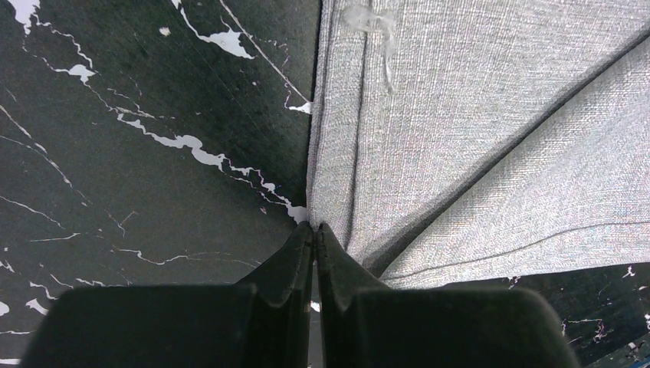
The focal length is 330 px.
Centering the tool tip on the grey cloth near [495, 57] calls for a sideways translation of 7 cm right.
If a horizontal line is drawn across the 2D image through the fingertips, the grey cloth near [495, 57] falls above it.
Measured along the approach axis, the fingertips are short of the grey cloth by 3 cm.
